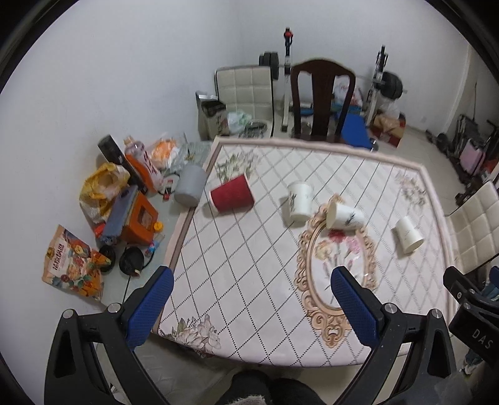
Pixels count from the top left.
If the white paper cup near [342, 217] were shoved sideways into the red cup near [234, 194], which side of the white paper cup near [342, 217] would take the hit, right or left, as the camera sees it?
left

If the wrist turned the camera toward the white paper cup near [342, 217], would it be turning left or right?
right

